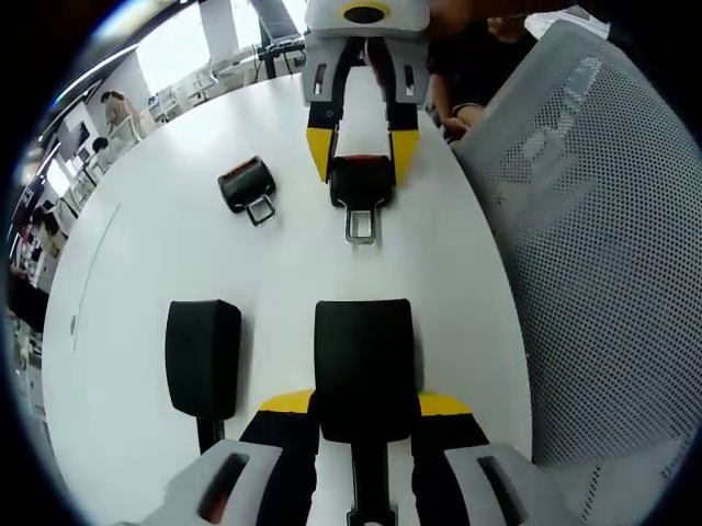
Input: How much further from the lens than pixel (255, 214) is pixel (191, 155)?
Output: Approximately 6.7 centimeters.
Input: Based on this photo, what's the distance between pixel (191, 155) and pixel (234, 438)?
Output: Approximately 36.6 centimeters.
Input: Tell me which of pixel (529, 307) and pixel (344, 341) is more distant from the lens.
Output: Pixel (529, 307).
Input: Next, the distance between pixel (486, 157) and pixel (529, 307).
Output: Approximately 14.6 centimeters.
Input: Please tell me the depth of pixel (234, 438) as seen from the camera.
Output: Approximately 10.5 centimeters.
Input: Is pixel (264, 232) out past 26 centimeters from the camera? (yes/no)
Output: No.
Input: Is pixel (486, 157) more distant from the camera than 7.8 centimeters? (yes/no)
Output: Yes.
